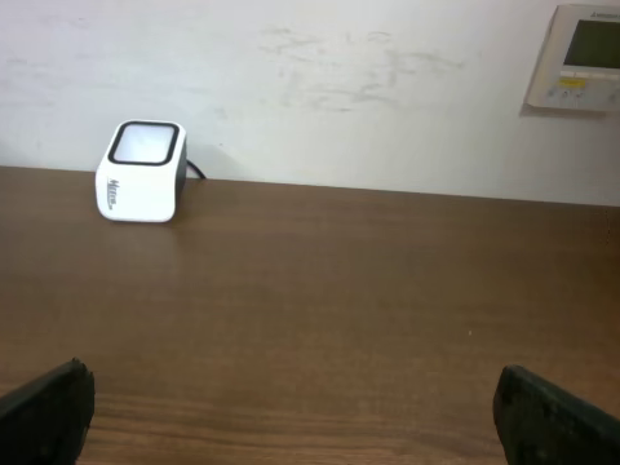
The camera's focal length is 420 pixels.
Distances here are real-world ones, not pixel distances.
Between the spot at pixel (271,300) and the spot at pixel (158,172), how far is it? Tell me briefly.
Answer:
Roughly 0.206 m.
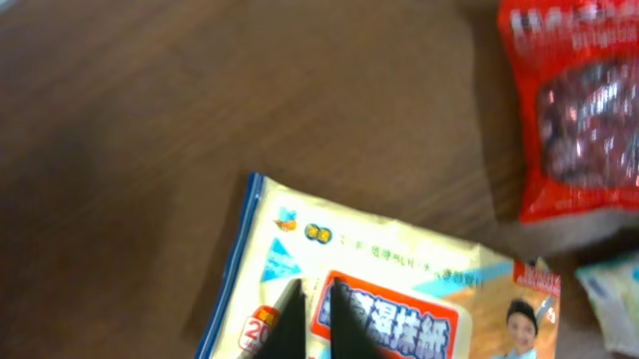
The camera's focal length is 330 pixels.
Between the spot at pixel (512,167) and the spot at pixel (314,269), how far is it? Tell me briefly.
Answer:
Roughly 0.160 m.
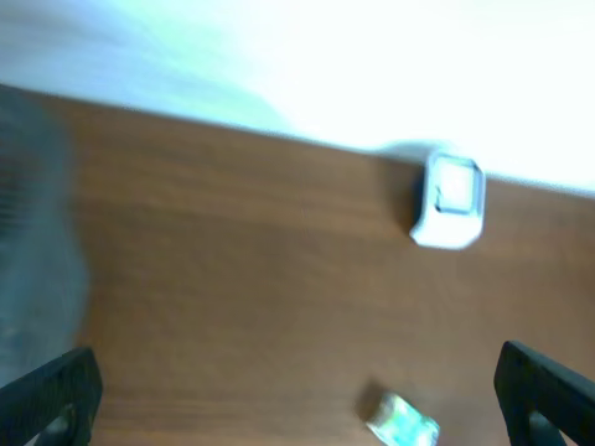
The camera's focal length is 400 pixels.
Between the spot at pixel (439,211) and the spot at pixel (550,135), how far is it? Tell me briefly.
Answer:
Roughly 0.224 m.
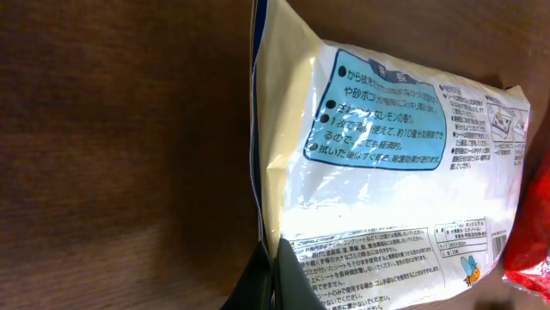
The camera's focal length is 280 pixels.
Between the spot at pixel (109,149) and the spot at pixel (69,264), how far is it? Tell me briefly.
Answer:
Roughly 0.039 m.
